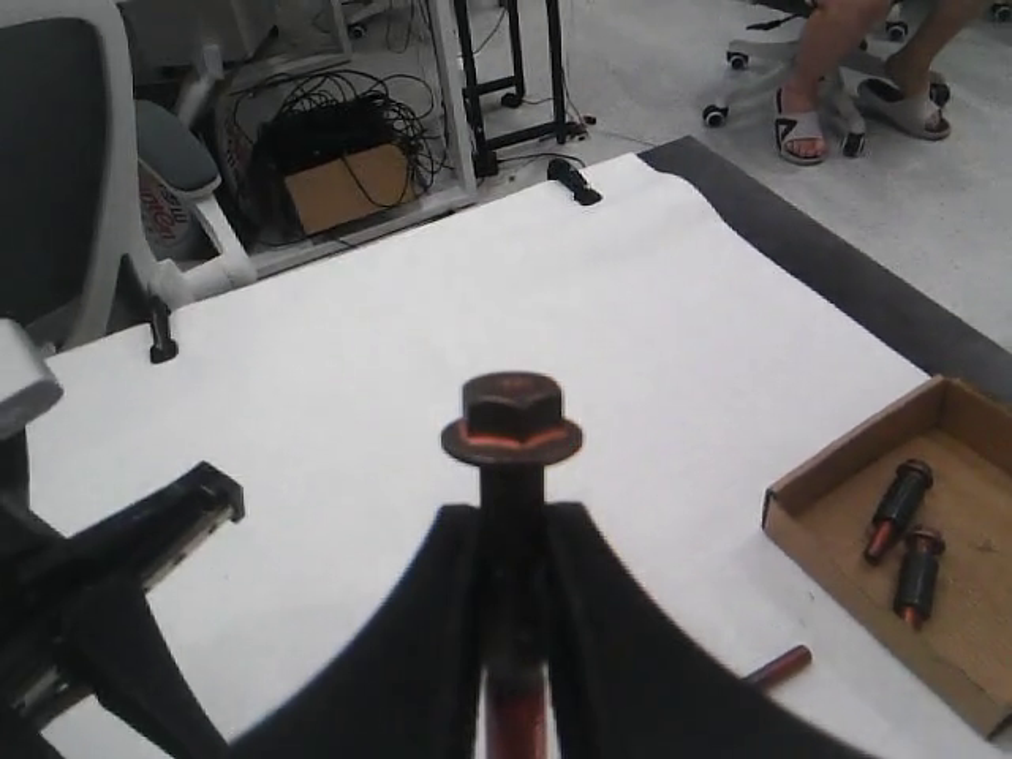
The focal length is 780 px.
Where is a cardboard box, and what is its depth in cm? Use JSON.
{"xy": [367, 182], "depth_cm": 195.9}
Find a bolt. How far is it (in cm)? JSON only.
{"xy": [902, 502], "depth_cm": 45.7}
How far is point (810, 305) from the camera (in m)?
0.608
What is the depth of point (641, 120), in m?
2.334
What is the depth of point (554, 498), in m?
0.504
